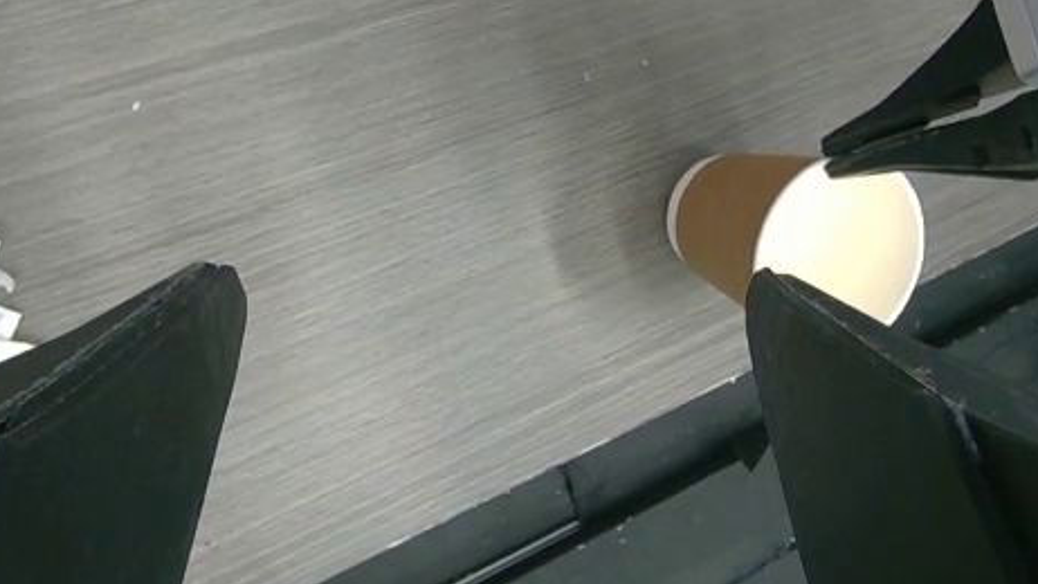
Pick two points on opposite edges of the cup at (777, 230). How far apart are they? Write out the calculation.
True size ≈ 11.5 cm
Edge pixels: (669, 217), (925, 250)
Size in pixels = √((925 - 669)² + (250 - 217)²) = 258 px
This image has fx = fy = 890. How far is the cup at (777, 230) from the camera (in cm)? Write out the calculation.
Distance = focal length × true size / size in pixels = 890 × 11.5 / 258 = 39.7 cm
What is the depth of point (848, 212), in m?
0.373
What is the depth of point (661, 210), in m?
0.447
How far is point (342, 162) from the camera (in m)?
0.384
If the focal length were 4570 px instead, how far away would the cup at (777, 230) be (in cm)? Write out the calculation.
Distance = focal length × true size / size in pixels = 4570 × 11.5 / 258 = 203.7 cm
